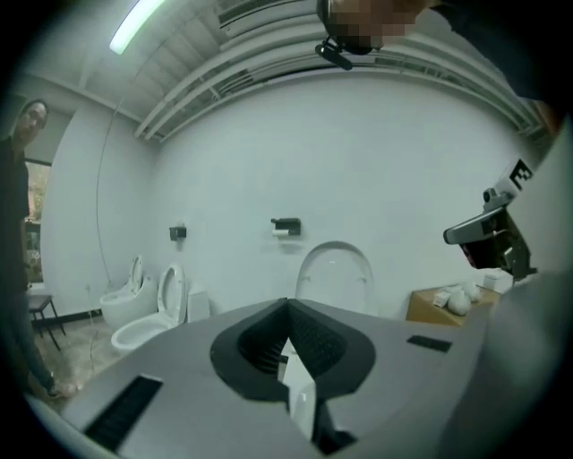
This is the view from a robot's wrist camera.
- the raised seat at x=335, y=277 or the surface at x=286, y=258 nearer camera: The raised seat at x=335, y=277
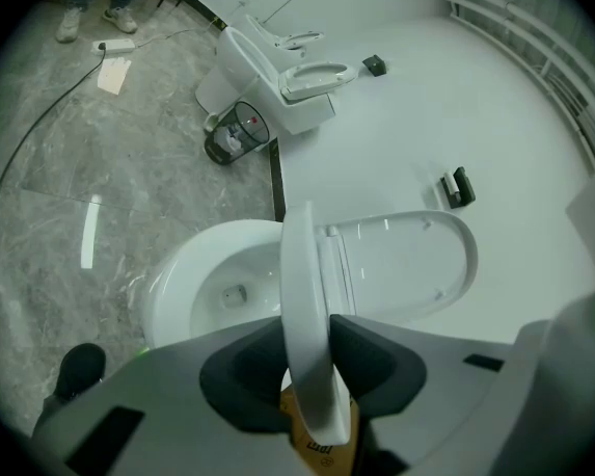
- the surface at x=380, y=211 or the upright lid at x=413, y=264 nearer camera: The upright lid at x=413, y=264
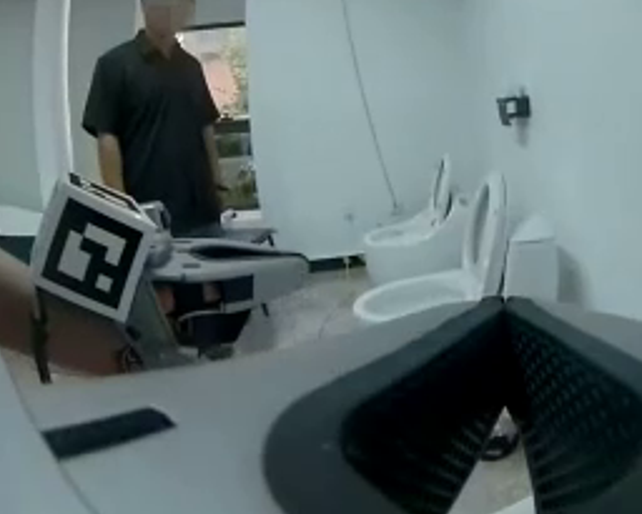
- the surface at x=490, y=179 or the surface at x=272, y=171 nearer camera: The surface at x=490, y=179
